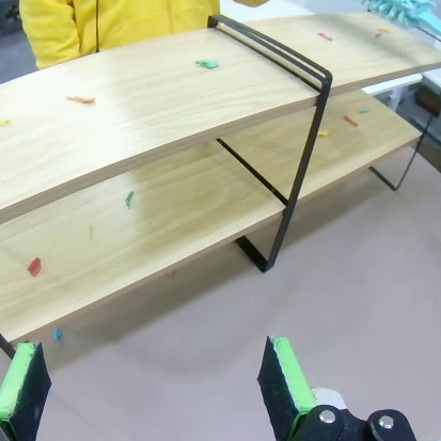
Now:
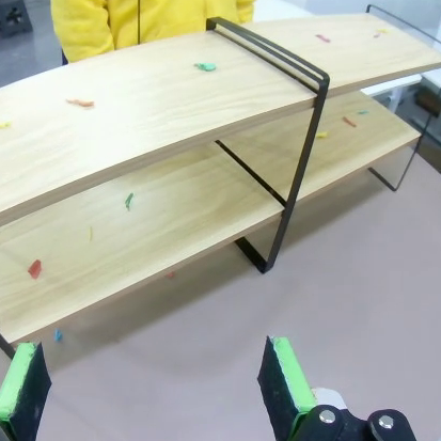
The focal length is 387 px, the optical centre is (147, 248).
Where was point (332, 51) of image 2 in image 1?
[334, 50]
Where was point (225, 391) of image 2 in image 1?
[225, 390]
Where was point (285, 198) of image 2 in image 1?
[286, 196]
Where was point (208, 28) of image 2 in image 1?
[210, 25]
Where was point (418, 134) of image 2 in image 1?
[419, 133]
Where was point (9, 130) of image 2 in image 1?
[8, 128]
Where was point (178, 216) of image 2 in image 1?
[179, 214]
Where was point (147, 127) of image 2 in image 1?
[149, 125]
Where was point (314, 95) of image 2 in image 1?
[317, 93]
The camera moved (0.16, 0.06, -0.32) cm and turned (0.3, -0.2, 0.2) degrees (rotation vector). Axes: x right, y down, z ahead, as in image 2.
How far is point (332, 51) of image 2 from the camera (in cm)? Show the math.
Same point in image 1: (334, 50)
Lens distortion: too large to triangulate
Depth by eye ~ 43.7 cm
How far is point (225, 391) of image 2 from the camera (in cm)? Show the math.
Same point in image 1: (225, 390)
Lens distortion: too large to triangulate
Depth by eye ~ 52.2 cm
